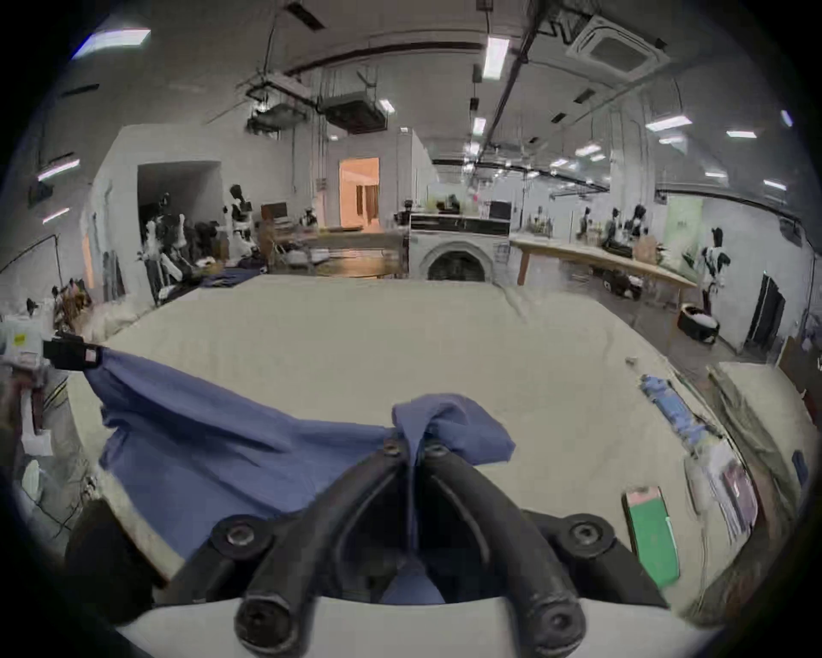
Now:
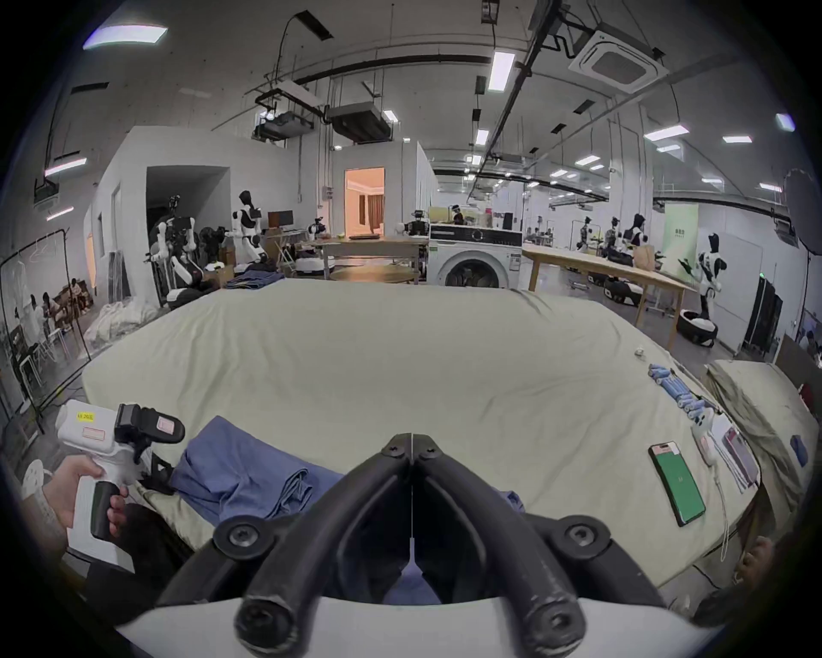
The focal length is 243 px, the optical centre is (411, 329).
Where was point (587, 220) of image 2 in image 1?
[587, 211]
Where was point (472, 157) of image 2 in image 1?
[471, 146]
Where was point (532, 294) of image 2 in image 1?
[517, 290]
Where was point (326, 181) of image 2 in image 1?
[320, 172]
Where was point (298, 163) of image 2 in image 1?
[291, 154]
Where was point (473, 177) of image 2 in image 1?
[472, 167]
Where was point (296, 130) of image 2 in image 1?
[289, 122]
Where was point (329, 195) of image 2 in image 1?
[323, 187]
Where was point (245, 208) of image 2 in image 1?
[236, 203]
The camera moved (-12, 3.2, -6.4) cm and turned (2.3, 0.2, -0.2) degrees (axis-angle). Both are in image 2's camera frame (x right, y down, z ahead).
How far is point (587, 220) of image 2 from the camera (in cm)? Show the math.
Match in image 1: (587, 211)
Lens distortion: too large to triangulate
Depth ≈ 483.6 cm
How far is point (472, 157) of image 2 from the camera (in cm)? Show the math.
Match in image 1: (471, 146)
Lens distortion: too large to triangulate
Depth ≈ 661.1 cm
